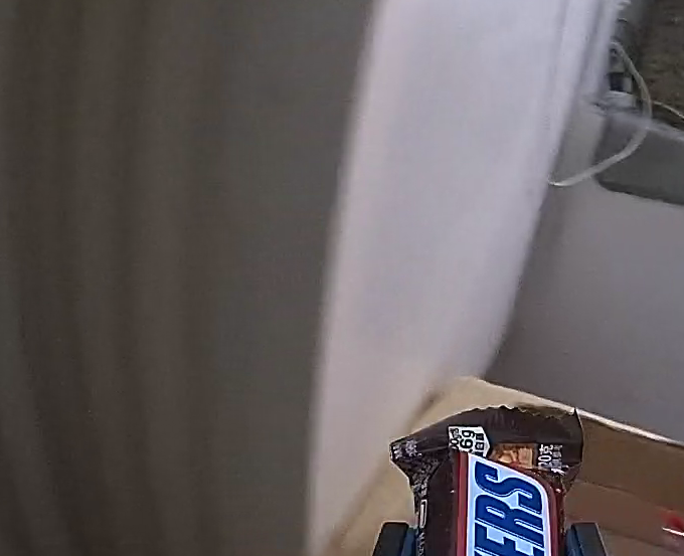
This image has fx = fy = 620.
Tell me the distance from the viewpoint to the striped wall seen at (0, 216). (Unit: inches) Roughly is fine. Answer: It's about 9 inches away.
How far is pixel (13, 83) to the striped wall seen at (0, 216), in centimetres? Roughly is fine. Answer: Looks like 5 centimetres.
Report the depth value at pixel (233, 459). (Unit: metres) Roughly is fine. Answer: Depth: 0.24 metres.
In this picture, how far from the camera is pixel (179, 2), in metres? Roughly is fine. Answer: 0.19 metres, roughly.
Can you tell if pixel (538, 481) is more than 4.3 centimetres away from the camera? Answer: yes
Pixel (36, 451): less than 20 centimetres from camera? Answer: no
